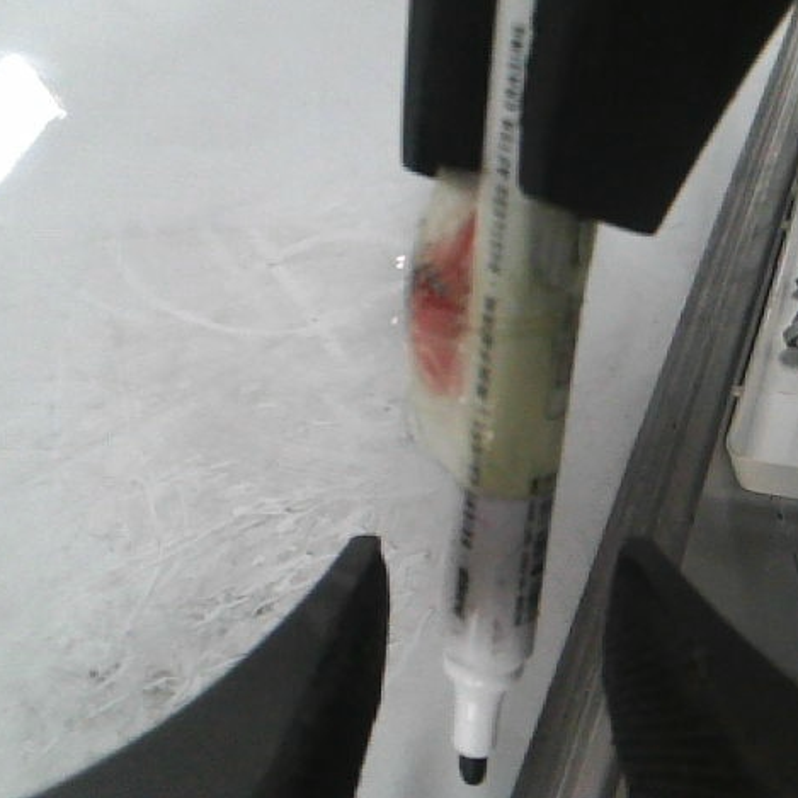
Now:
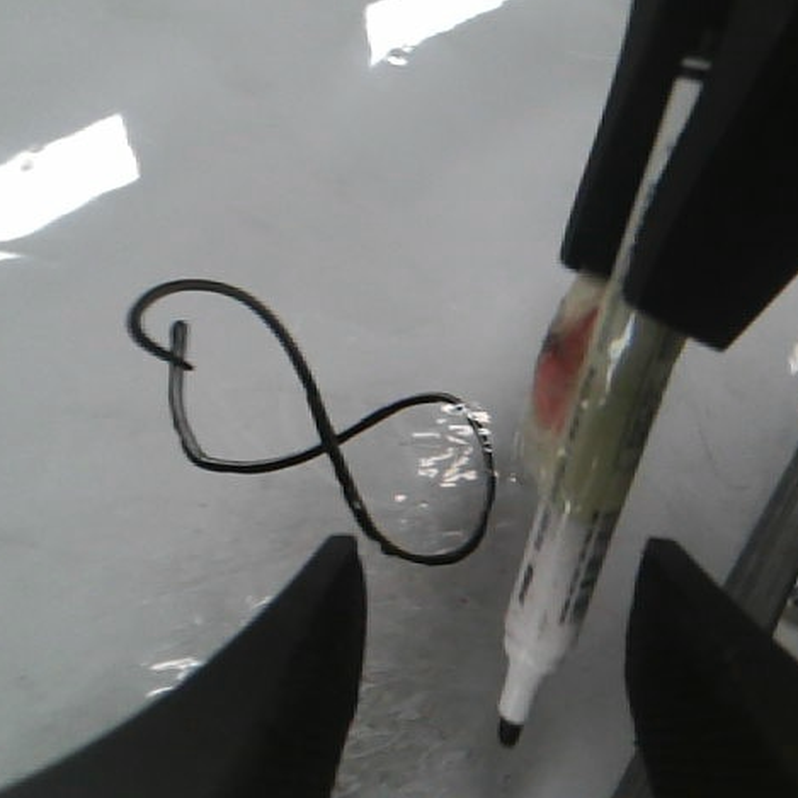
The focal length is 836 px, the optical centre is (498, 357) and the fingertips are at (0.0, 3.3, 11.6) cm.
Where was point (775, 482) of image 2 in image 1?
[717, 207]
